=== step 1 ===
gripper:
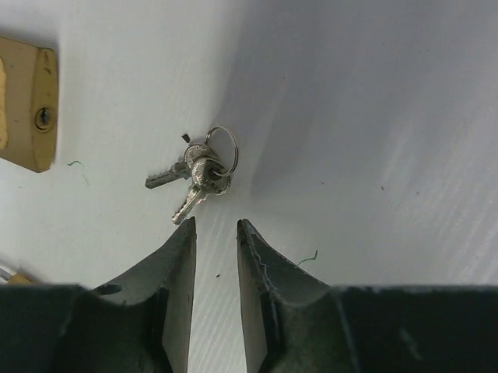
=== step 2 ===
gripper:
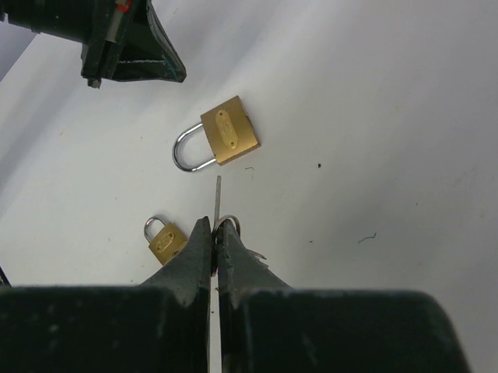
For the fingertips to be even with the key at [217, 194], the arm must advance 0.145 m.
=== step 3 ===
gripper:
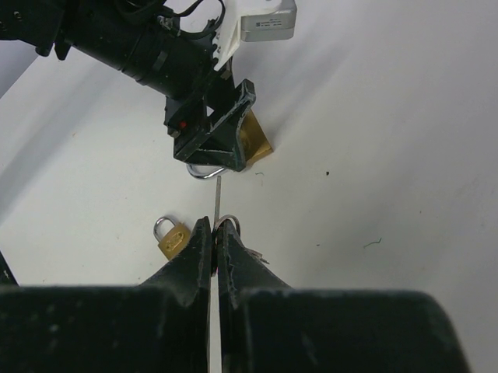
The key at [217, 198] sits 0.236 m from the gripper's fingertips.
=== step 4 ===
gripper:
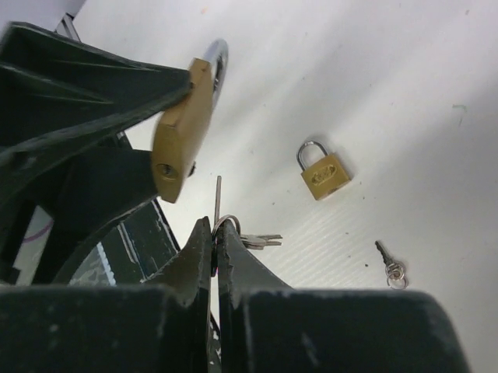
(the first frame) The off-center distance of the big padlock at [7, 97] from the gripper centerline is 0.107 m left.
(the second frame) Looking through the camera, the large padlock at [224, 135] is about 0.372 m away.
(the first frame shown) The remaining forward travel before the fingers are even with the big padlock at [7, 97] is 0.062 m.
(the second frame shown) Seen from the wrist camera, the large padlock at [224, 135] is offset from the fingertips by 0.007 m right.
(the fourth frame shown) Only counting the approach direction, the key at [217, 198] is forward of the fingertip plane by 0.150 m.
